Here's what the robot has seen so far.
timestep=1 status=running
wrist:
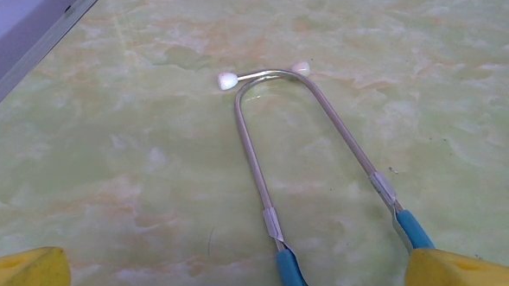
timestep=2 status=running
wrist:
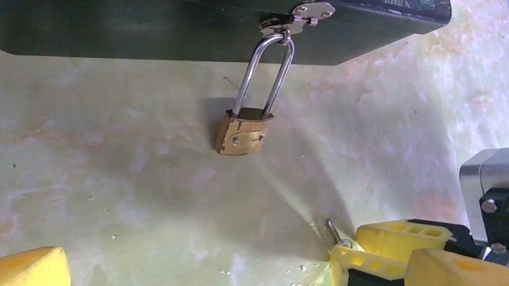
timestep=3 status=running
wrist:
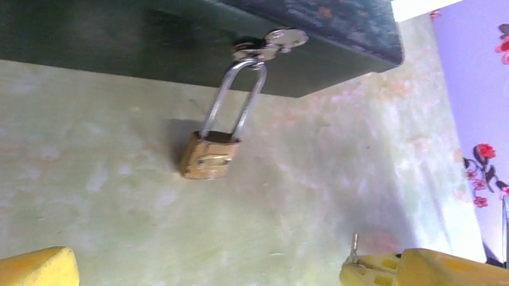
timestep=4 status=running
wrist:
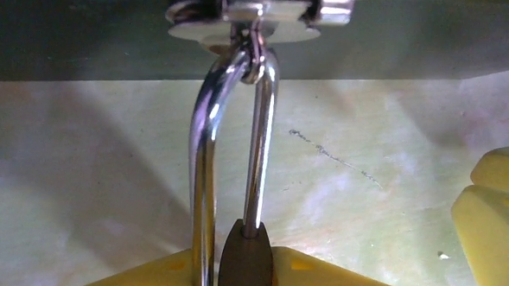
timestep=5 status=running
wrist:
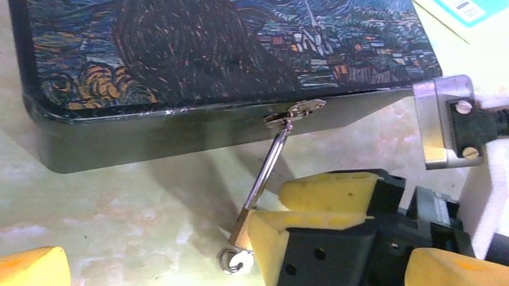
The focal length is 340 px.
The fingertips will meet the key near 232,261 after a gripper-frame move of 0.2 cm to the left, 9.5 cm down and 7.6 cm forward.
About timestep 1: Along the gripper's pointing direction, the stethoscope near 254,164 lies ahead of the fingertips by 9.7 cm.
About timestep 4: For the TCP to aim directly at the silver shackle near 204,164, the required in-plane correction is 0.6 cm to the left and 4.0 cm up.
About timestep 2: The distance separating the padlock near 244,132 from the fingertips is 10.0 cm.
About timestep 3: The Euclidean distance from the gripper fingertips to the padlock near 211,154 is 9.3 cm.
